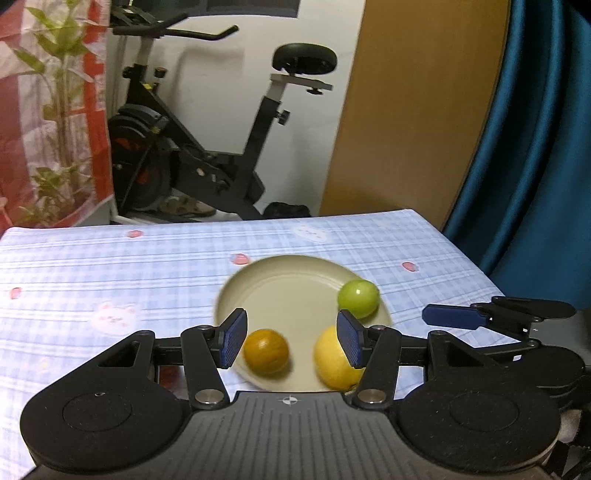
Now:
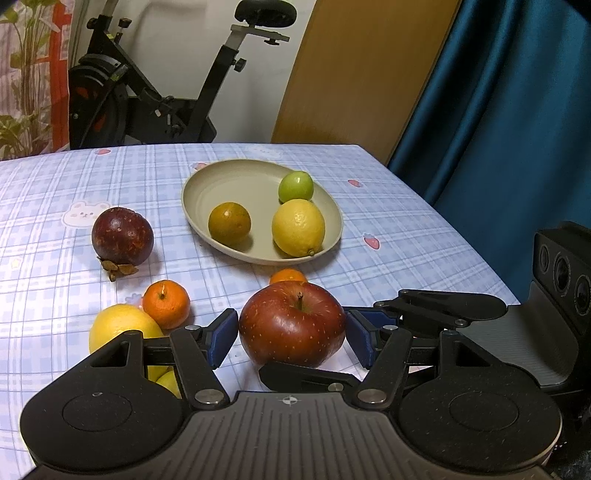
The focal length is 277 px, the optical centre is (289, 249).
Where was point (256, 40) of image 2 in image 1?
[298, 90]
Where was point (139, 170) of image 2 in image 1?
[171, 264]
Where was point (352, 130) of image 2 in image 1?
[405, 193]
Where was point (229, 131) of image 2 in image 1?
[279, 183]
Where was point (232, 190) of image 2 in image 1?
[272, 296]
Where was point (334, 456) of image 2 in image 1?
on the gripper
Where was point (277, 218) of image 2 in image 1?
[319, 349]
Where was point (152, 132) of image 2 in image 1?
[198, 186]
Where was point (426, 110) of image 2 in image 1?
[482, 165]
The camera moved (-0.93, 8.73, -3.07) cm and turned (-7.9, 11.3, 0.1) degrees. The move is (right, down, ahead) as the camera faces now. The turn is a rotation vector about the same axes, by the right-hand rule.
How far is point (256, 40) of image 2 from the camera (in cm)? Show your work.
Same point in image 1: (298, 90)
Lens distortion: too large to triangulate
Depth by eye ≈ 94.1 cm
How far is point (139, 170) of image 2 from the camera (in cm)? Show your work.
Same point in image 1: (171, 264)
Lens distortion: too large to triangulate
Depth by eye ≈ 34.3 cm
